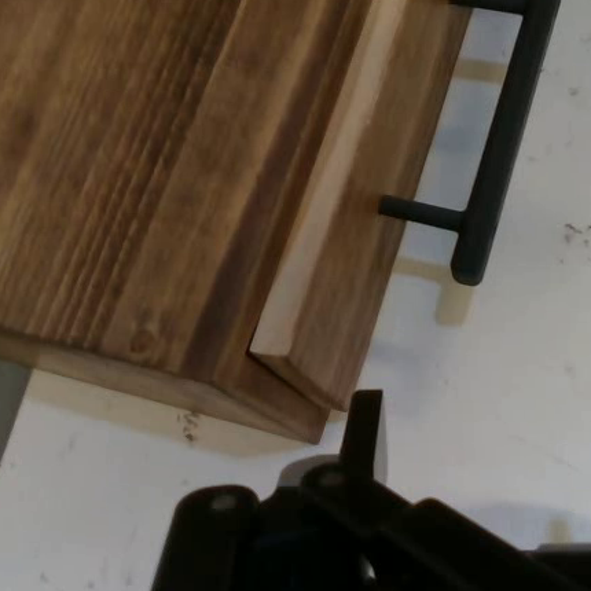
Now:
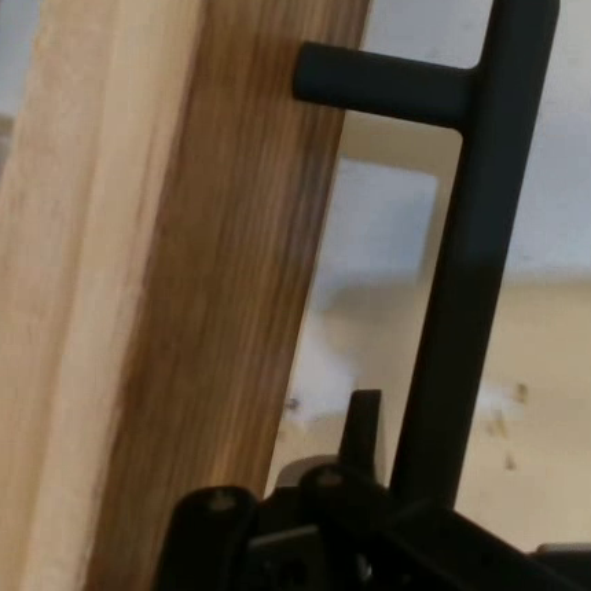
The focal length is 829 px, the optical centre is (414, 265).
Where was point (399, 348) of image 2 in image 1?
out of view
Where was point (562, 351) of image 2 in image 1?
out of view
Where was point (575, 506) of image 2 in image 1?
out of view
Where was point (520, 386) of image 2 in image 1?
out of view
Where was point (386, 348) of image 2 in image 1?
out of view
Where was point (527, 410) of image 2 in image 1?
out of view
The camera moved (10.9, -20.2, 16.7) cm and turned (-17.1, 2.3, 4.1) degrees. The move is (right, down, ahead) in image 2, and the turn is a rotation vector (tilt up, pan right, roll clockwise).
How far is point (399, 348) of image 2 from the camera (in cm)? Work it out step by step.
In image 1: out of view, so can't triangulate
Estimated depth: about 25.2 cm
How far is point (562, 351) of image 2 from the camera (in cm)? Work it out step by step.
In image 1: out of view, so can't triangulate
Estimated depth: about 24.5 cm
